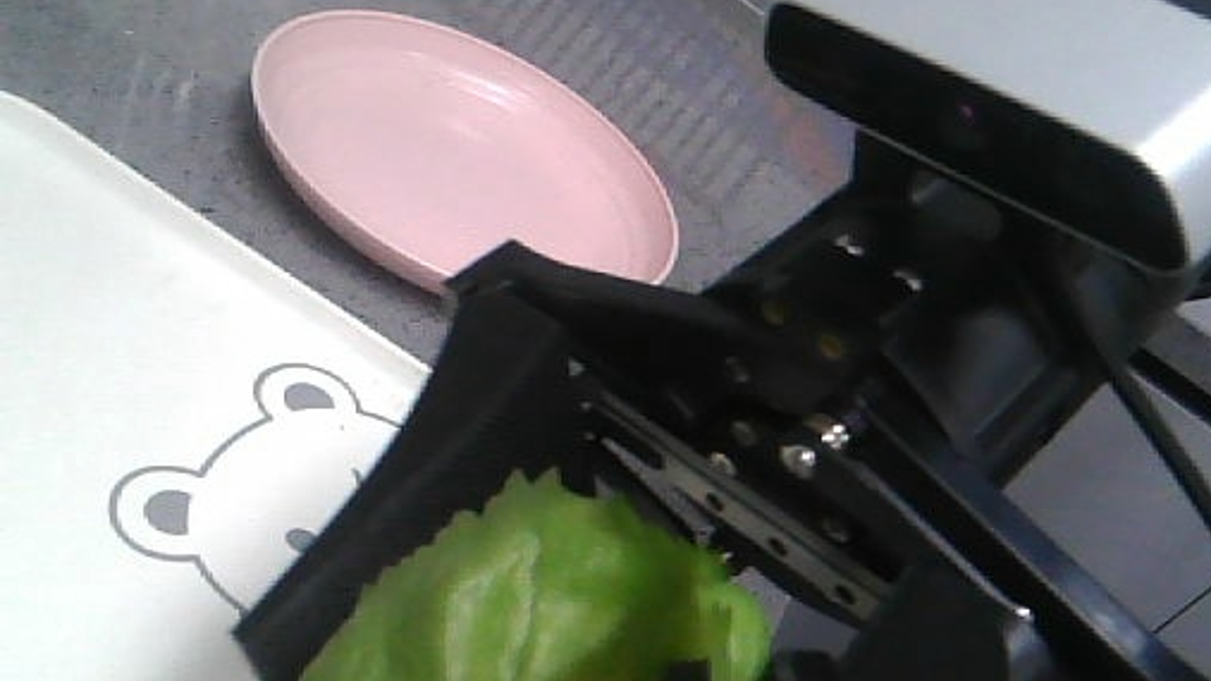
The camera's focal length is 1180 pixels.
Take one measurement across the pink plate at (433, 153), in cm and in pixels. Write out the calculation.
Actual size ≈ 19.3 cm
Edge pixels: (255, 64), (667, 270)
Size in the image = sqrt((667 - 255)^2 + (270 - 64)^2) = 461 px
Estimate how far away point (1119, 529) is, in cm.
105.7
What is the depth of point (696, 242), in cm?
63.1
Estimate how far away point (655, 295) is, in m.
0.211
